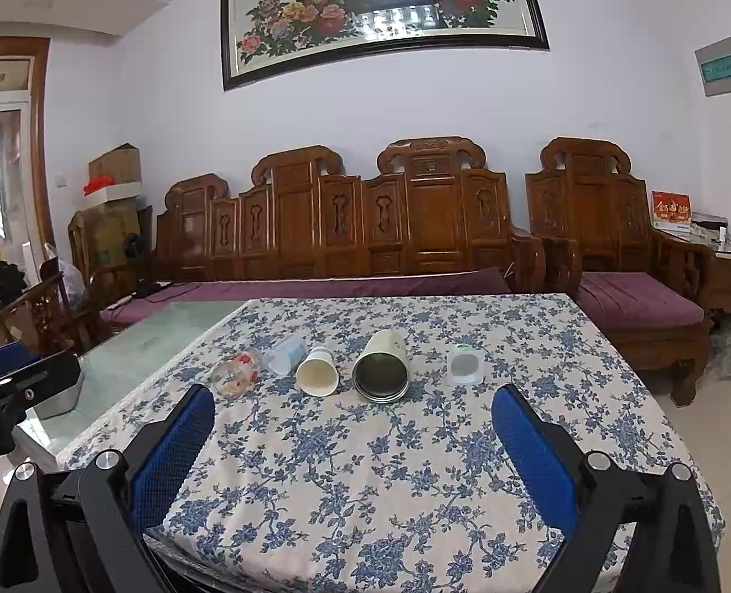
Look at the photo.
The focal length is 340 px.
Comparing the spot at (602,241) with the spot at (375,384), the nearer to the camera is the spot at (375,384).
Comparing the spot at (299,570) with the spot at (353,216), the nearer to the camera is the spot at (299,570).
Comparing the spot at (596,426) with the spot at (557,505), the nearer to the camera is the spot at (557,505).
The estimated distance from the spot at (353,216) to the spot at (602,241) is 126.1 cm.
